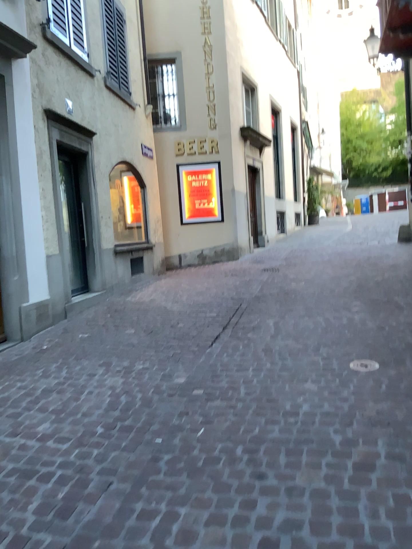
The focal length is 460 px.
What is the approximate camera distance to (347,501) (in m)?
1.89

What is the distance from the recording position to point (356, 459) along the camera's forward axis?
7.24 feet

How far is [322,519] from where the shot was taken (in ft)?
5.91

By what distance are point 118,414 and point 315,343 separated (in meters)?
1.86

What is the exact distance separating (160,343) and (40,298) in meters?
1.46

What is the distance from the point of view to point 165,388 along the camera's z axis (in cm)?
330

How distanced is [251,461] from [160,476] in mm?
448

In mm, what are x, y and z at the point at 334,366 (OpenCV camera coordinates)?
(971, 736, 3416)

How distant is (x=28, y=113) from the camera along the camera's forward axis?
4.51 meters

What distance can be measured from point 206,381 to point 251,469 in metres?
1.19

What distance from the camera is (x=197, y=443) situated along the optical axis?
2.49 m

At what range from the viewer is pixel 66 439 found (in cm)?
262

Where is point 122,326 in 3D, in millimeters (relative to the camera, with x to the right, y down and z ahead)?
(-881, 613, 4859)

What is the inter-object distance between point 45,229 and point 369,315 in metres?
3.50

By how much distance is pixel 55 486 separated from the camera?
2.17 metres

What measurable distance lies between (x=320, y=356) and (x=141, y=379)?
1427 mm

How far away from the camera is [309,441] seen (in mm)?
2395

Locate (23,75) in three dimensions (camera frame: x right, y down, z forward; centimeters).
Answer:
(-177, -188, 444)

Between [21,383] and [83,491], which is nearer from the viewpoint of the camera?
[83,491]
